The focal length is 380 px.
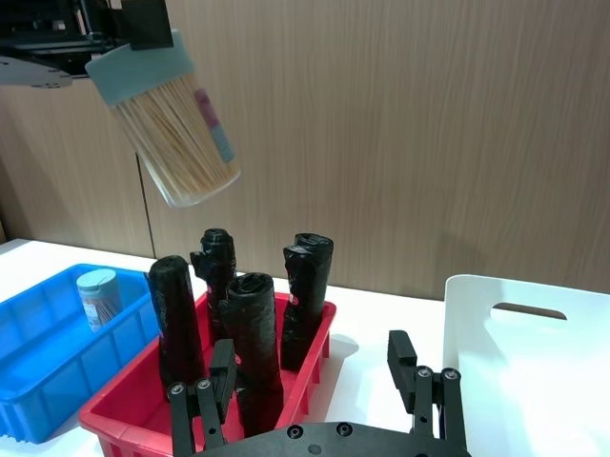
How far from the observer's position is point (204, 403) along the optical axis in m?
0.130

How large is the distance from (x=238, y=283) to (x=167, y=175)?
17.3 cm

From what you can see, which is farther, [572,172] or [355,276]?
[355,276]

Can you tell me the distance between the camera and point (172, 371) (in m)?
0.392

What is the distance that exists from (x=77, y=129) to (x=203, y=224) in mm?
302

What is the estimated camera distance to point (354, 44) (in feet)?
1.676

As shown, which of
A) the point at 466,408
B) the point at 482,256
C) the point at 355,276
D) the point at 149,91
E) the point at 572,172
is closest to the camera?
the point at 149,91

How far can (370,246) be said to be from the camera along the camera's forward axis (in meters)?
0.610

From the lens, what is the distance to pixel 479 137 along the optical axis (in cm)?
50.2

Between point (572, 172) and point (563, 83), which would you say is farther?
point (572, 172)

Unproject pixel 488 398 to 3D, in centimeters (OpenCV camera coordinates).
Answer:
(20.7, 19.0, 41.7)

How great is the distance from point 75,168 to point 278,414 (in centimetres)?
64.2

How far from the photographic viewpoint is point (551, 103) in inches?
18.18

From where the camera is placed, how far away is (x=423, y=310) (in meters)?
0.585

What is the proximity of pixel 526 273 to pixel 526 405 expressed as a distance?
208 mm

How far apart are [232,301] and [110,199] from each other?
1.781 feet

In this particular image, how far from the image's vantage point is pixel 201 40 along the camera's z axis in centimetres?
57.6

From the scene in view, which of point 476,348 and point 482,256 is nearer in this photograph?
point 476,348

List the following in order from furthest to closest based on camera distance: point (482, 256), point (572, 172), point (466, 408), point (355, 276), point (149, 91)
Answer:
1. point (355, 276)
2. point (482, 256)
3. point (572, 172)
4. point (466, 408)
5. point (149, 91)

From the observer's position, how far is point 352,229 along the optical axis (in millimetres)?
610

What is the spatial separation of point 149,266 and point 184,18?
445 millimetres

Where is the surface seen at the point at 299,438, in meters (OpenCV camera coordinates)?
(-0.001, 0.057, 0.101)

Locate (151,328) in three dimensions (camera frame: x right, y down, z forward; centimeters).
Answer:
(-20.7, 13.6, 50.9)
